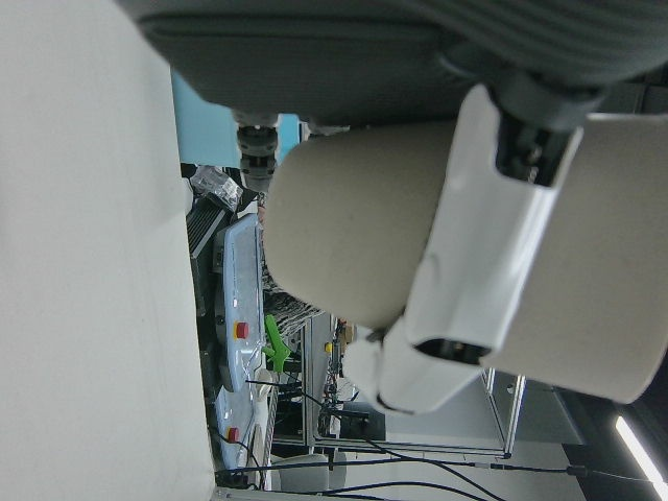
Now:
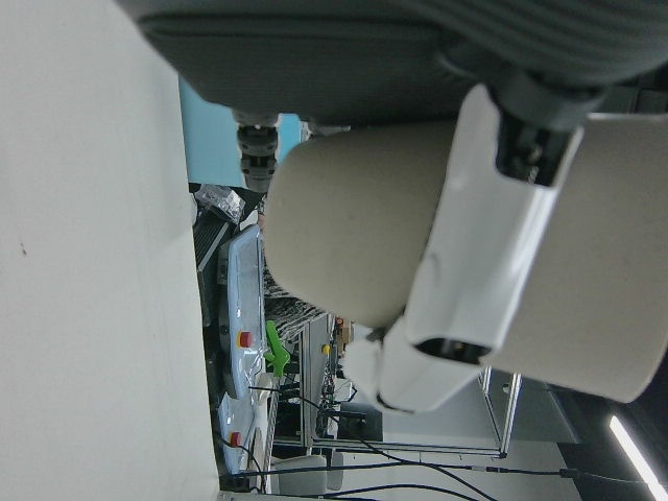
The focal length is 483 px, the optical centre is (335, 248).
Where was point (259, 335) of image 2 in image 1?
[257, 327]
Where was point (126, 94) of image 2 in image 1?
[111, 62]
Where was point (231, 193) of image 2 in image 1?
[228, 180]
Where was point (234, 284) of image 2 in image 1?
[230, 273]
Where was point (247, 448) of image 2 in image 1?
[246, 445]
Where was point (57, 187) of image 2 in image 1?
[32, 153]
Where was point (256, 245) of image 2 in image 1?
[254, 235]
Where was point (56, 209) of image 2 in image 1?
[31, 177]
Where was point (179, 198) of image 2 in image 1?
[170, 179]
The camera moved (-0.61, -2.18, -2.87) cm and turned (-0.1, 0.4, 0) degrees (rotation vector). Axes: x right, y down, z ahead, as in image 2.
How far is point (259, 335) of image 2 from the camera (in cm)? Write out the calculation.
In image 1: (257, 327)
Lens distortion: small
Corrected for the turn = (257, 327) rotated by (0.1, -0.4, 0) degrees = (254, 326)
Disparity in y = 326 - 335 = -9 px, too small to triangulate
Depth by eye ≈ 102.1 cm
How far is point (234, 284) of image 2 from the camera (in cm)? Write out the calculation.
In image 1: (230, 273)
Lens distortion: small
Corrected for the turn = (230, 273) rotated by (0.1, -0.4, 0) degrees = (226, 272)
Disparity in y = 272 - 284 = -12 px
Pixels from centre = 272 - 248 = 24 px
Depth = (focal length · move down - pixels from centre · move ahead) / disparity = (483 · (-2.18) - 24 · (-2.87)) / (-12) = (-1052.94 - (-68.88)) / (-12) = -984.06 / (-12) = 82.0 cm
